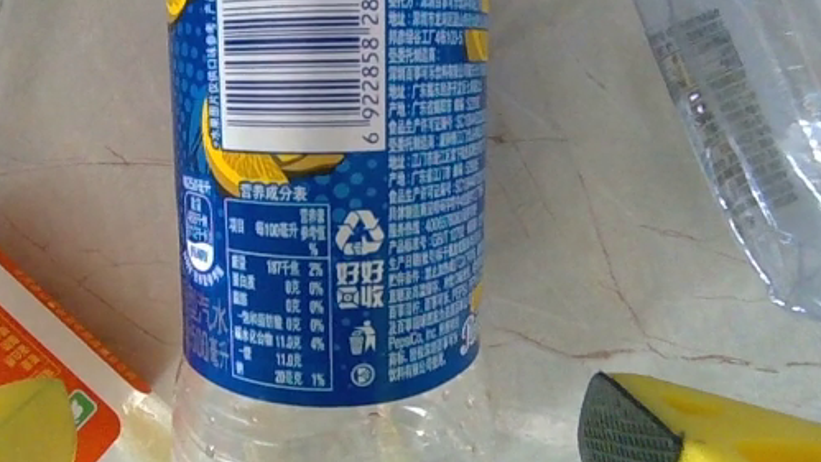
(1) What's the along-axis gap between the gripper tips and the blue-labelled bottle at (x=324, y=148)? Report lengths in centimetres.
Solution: Still 1.7 cm.
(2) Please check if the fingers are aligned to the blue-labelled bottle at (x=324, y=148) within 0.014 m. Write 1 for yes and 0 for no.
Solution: 0
